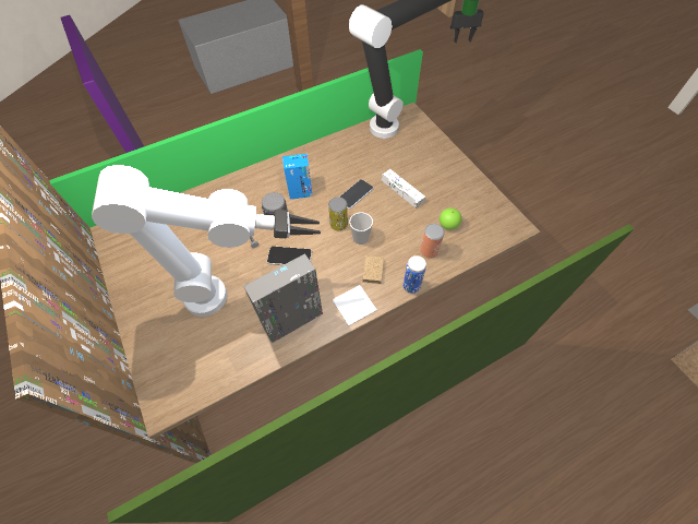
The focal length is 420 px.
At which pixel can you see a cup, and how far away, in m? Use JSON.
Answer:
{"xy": [361, 224], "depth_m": 1.524}

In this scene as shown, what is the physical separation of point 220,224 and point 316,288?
0.332 metres

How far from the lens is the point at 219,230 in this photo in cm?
108.5

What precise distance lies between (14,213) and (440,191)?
1.342 metres

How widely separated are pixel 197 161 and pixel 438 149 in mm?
976

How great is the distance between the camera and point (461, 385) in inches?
74.79

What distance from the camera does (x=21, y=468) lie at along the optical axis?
1746 millimetres

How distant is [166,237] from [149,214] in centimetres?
11.2

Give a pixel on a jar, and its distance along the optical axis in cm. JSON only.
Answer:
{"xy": [414, 274], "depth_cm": 131.0}

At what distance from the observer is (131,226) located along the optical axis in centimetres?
97.6

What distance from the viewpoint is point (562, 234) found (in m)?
2.327

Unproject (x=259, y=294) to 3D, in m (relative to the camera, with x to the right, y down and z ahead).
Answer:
(-0.235, 0.084, 1.101)

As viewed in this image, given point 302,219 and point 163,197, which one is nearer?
point 163,197

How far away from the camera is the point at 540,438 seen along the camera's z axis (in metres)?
1.780

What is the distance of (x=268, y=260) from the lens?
1490mm

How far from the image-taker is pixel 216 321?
137.9 cm

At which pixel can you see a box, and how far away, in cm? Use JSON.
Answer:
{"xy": [286, 297], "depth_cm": 116.5}

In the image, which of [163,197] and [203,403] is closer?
[163,197]

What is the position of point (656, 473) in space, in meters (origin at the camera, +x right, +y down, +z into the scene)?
(1.244, 0.855, 1.706)

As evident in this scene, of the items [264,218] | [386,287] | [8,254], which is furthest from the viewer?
[386,287]
